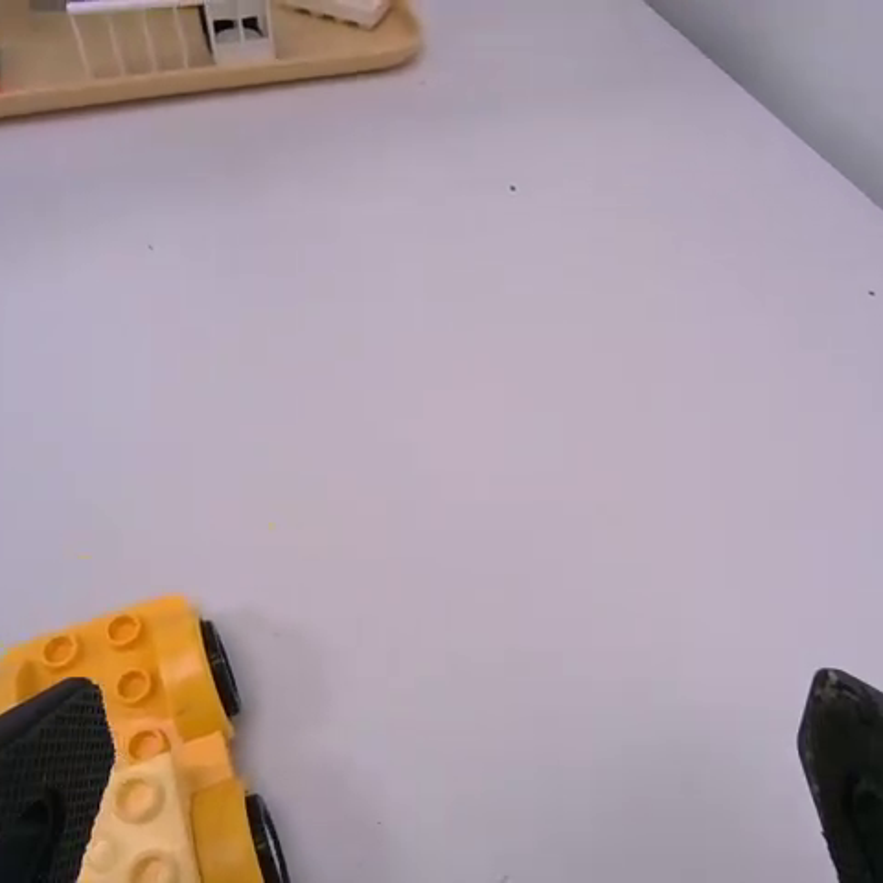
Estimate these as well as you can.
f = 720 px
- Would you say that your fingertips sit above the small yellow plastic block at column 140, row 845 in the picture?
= yes
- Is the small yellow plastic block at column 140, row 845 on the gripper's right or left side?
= left
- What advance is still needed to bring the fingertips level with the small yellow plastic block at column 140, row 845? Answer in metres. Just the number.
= 0.027
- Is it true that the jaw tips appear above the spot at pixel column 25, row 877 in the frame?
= yes
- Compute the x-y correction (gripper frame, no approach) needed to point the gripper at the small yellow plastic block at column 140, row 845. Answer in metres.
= left by 0.064, down by 0.065
